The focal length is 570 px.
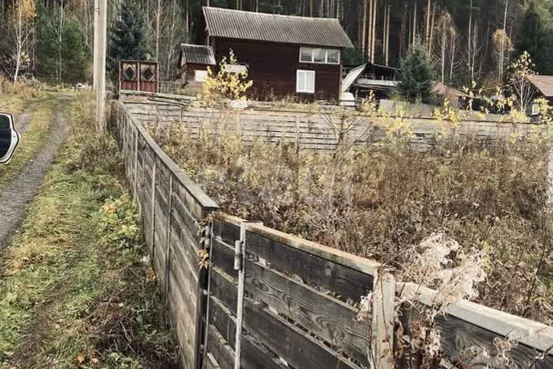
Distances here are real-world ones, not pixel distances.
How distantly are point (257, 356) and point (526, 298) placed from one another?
8.40 feet

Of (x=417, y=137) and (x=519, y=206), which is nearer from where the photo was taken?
(x=519, y=206)

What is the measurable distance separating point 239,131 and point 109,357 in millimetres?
8178

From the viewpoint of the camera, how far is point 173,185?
4.62m

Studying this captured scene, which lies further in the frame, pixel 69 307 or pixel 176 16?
pixel 176 16

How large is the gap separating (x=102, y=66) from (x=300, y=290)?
16.5m

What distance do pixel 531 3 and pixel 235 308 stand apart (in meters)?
60.2

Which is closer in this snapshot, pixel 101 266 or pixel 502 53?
pixel 101 266

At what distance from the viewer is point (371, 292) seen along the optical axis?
1.69m

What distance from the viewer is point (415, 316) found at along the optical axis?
162cm

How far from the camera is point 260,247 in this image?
103 inches

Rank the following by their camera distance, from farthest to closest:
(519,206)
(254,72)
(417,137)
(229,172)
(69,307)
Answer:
1. (254,72)
2. (417,137)
3. (519,206)
4. (229,172)
5. (69,307)

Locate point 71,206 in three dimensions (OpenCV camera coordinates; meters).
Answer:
(-3.23, 0.35, 8.94)

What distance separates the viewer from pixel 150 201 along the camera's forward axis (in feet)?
20.1

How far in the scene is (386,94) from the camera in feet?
159

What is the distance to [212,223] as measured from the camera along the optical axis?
329cm

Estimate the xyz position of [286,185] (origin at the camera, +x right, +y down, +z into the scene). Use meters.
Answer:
(0.13, 0.02, 7.59)

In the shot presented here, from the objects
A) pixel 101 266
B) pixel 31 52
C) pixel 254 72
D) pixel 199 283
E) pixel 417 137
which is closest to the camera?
pixel 199 283

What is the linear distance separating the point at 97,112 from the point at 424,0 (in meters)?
63.5

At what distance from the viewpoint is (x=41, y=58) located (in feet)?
157

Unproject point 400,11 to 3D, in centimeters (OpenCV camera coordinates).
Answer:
(1568, -2197, 7206)

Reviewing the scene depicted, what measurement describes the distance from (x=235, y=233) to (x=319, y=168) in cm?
604

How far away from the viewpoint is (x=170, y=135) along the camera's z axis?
1160cm
